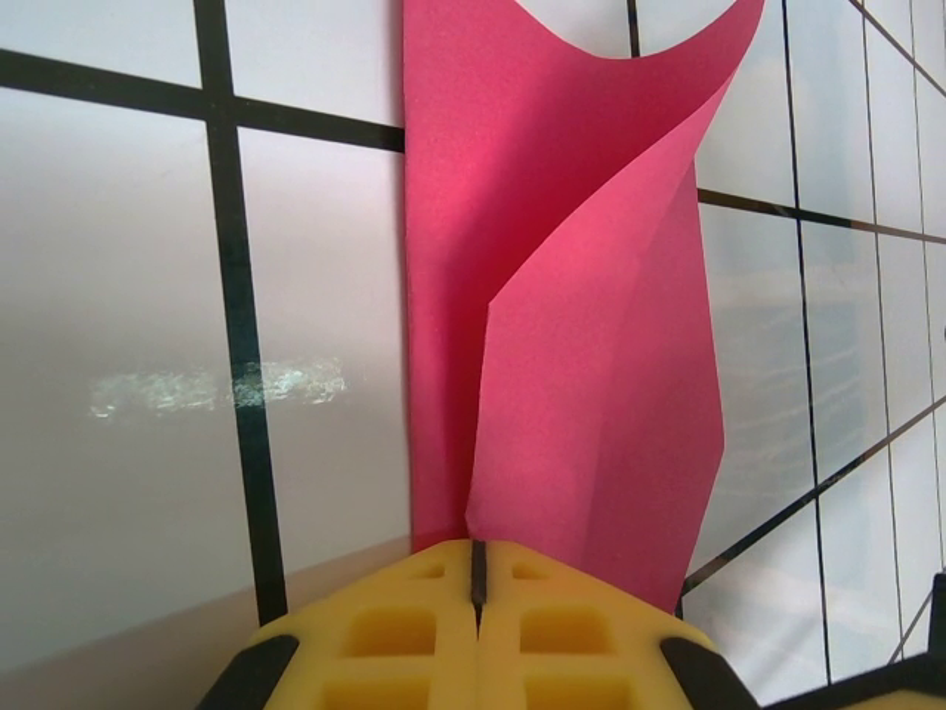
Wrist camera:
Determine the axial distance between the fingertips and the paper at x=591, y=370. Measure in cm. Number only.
3.6
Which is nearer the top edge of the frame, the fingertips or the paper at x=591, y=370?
the paper at x=591, y=370
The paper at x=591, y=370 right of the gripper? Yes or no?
yes
